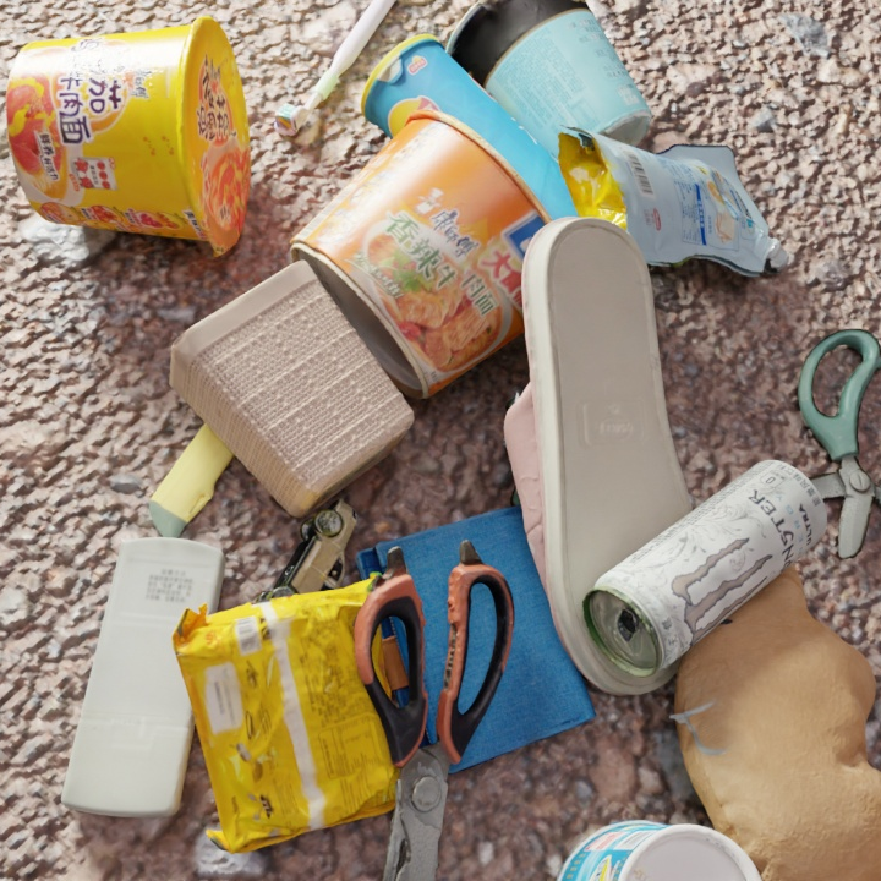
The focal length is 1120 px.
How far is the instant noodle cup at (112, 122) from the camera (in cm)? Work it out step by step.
Endpoints: (6, 131), (249, 131)
True size ≈ 14.9 cm
Apparent size = 249 - 6 = 243 px
Distance from the camera = focal length · true size / apparent size = 1120 · 14.9 / 243 = 68.7 cm
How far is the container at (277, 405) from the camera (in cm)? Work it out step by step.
Endpoints: (225, 306), (353, 481)
True size ≈ 12.5 cm
Apparent size = √((353 - 225)² + (481 - 306)²) = 217 px
Distance from the camera = focal length · true size / apparent size = 1120 · 12.5 / 217 = 64.5 cm
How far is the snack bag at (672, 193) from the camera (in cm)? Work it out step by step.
Endpoints: (560, 132), (787, 264)
True size ≈ 17.3 cm
Apparent size = √((787 - 560)² + (264 - 132)²) = 263 px
Distance from the camera = focal length · true size / apparent size = 1120 · 17.3 / 263 = 73.7 cm
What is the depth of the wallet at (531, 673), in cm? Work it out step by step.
Endpoints: (431, 529), (514, 750)
True size ≈ 13.4 cm
Apparent size = √((514 - 431)² + (750 - 529)²) = 236 px
Distance from the camera = focal length · true size / apparent size = 1120 · 13.4 / 236 = 63.6 cm
